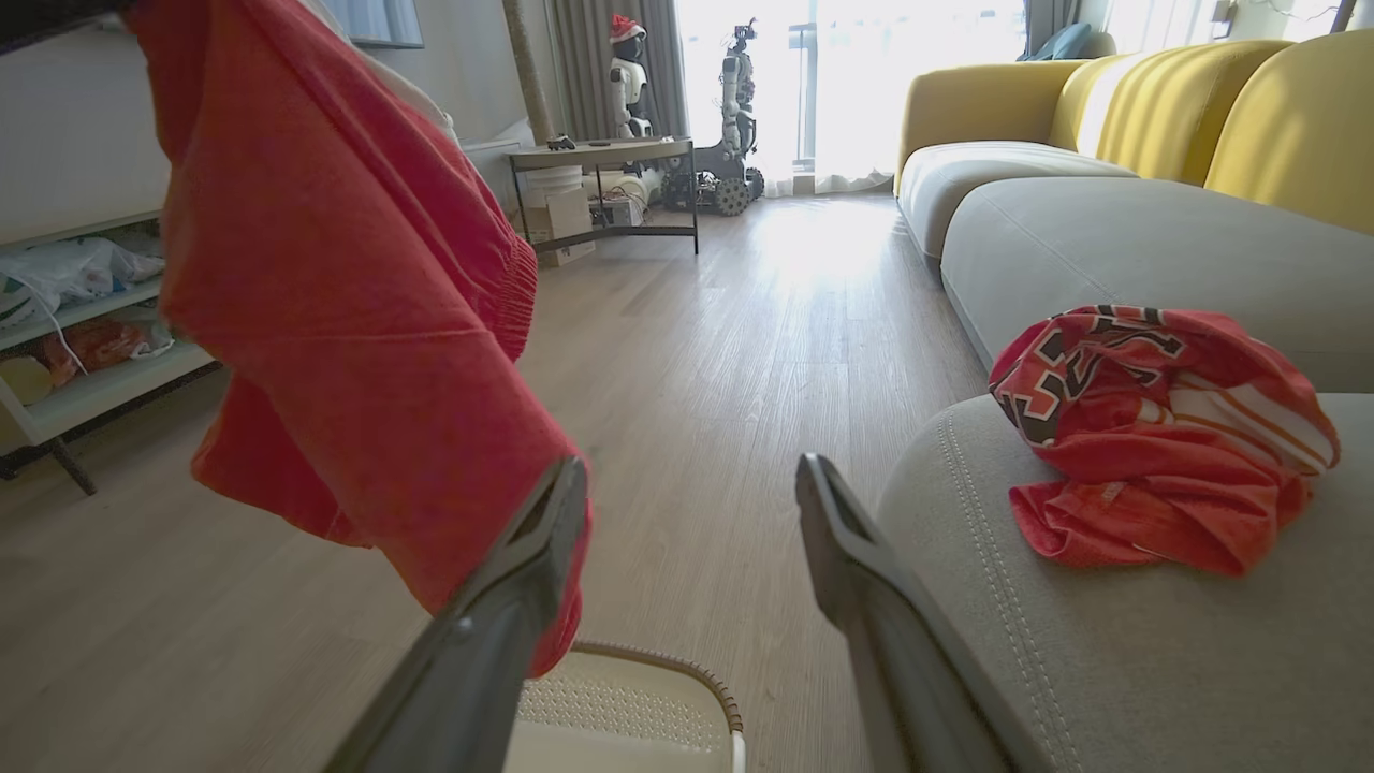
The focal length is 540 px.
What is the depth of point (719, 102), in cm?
330.6
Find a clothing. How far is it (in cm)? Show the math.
Pixel: (1156, 404)
Opposite edges: (1156, 561), (1170, 311)
Span in the image = √((1170 − 1156)² + (561 − 311)²) = 250 px
Real span ≈ 13.2 cm
Depth = focal length × real span / span in the image = 540 × 13.2 / 250 = 28.5 cm
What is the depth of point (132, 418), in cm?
142.4
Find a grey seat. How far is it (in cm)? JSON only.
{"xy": [1166, 667], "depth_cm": 23.6}
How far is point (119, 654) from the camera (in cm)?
72.9
